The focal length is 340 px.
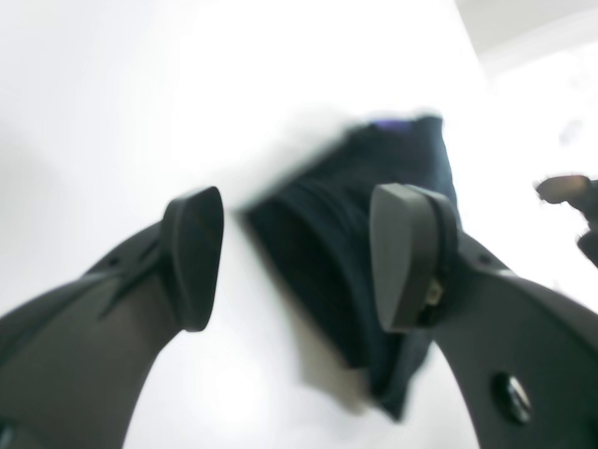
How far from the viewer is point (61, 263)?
0.157 m

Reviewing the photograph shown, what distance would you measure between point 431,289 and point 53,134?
0.187 meters

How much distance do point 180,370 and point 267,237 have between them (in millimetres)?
96

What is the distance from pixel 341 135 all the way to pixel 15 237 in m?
0.245

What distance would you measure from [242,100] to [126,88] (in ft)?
0.256

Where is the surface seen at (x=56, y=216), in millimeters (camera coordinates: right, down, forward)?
(-114, -4, 161)

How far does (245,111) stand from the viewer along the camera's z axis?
0.811 feet

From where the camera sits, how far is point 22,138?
6.34 inches

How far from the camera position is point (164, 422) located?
0.551 ft

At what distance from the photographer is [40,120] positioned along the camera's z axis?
0.168 m

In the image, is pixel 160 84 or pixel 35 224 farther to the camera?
pixel 160 84

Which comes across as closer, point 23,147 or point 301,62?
point 23,147

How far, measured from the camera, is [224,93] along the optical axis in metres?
0.241

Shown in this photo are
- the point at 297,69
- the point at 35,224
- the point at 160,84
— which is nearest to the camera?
the point at 35,224

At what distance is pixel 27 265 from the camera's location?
0.149 meters

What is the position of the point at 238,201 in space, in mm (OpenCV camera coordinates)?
(-40, -15, 224)

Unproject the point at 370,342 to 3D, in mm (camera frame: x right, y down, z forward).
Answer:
(55, 91, 257)

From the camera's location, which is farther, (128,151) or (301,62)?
(301,62)

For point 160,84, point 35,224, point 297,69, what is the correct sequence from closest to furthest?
1. point 35,224
2. point 160,84
3. point 297,69

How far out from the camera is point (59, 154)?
6.64 inches

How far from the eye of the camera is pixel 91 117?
0.182 metres

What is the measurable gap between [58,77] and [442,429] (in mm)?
384

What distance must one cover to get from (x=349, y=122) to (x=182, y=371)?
0.253 metres
